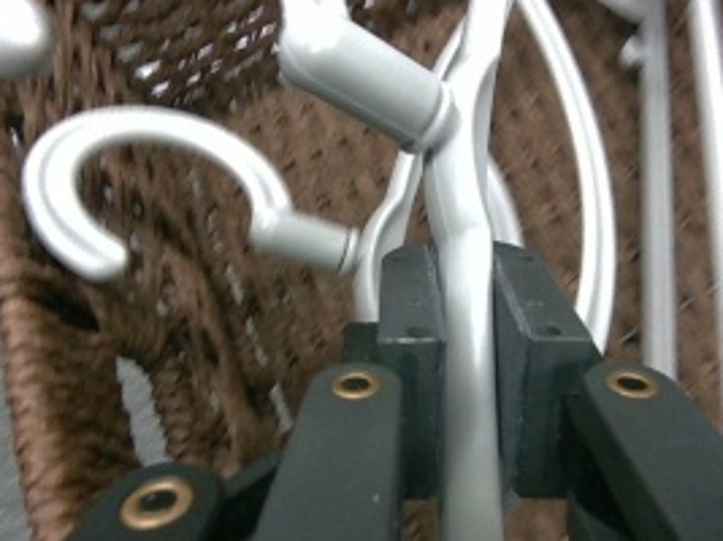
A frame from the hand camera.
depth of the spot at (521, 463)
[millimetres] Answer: The spot at (521, 463) sits about 79 millimetres away.
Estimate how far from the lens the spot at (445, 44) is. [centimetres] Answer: The spot at (445, 44) sits about 25.6 centimetres away.
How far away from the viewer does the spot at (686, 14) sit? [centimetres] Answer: I'd say 23.3 centimetres.
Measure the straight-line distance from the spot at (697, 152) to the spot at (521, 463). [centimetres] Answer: roughly 18.9 centimetres
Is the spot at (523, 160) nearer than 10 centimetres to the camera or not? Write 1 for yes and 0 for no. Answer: 0
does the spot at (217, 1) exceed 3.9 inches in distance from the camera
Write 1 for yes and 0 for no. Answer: 1
